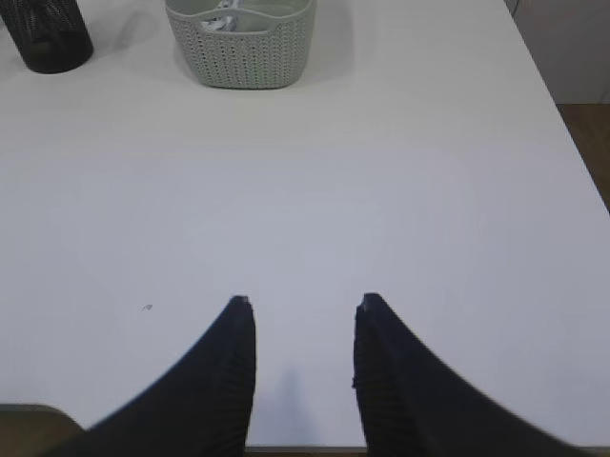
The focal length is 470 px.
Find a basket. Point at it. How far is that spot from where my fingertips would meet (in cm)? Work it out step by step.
Where the fingertips would meet: pixel (302, 308), depth ≈ 12.1 cm
Basket: pixel (240, 49), depth ≈ 47.3 cm
Ahead = object depth - fingertip depth = 47.3 - 12.1 = 35.2 cm
Right of the fingertips ≈ -6.6 cm
Down from the fingertips ≈ -18.9 cm
Distance = √(ahead² + right² + down²) = √(35.2² + (-6.6)² + (-18.9)²) = 40.5 cm
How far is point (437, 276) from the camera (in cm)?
38.0
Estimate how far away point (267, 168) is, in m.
0.46
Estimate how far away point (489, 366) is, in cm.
33.5
